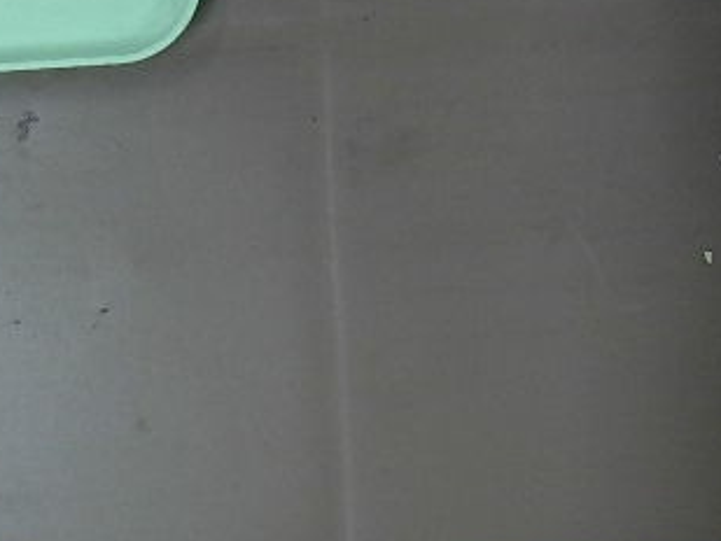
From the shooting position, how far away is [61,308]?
44.4 centimetres

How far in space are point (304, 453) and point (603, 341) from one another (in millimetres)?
135

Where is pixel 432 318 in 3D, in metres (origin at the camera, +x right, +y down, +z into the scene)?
(0.030, 0.020, 0.456)

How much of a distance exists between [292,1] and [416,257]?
0.115 m

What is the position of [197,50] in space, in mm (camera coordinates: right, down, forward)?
(-65, -87, 427)

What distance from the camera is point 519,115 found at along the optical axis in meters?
0.441

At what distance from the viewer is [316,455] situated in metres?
0.465

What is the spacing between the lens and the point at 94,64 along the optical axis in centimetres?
42.0

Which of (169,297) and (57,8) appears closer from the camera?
(57,8)

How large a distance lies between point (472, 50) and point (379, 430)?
163mm

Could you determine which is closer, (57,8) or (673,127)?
(57,8)

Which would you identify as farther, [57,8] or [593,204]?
[593,204]

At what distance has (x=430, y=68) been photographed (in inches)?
17.13

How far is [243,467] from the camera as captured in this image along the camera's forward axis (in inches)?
18.26

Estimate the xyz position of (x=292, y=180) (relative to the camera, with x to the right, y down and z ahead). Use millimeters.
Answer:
(-28, -37, 440)

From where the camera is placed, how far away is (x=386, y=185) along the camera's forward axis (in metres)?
0.443

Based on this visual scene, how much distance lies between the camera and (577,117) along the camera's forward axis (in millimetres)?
443

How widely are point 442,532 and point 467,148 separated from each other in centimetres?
16.8

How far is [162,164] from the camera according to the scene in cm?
43.5

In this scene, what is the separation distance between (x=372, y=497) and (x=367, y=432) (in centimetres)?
3.0

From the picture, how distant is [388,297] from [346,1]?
4.78 inches
